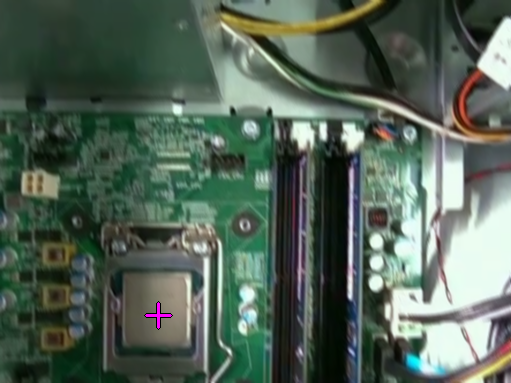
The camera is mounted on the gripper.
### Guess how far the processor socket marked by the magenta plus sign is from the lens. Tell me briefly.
I'd estimate 199 mm.

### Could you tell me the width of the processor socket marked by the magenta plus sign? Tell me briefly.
It's about 30 mm across.

